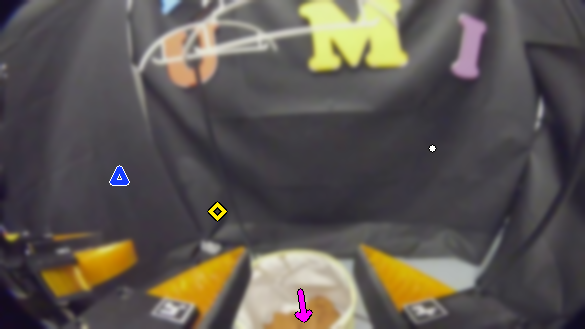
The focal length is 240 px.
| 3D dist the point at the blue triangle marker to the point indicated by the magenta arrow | 1.005 metres |
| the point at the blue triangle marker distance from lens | 0.828 metres |
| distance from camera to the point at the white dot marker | 0.767 metres |
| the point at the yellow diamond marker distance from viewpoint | 1.039 metres |
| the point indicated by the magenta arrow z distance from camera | 0.588 metres |
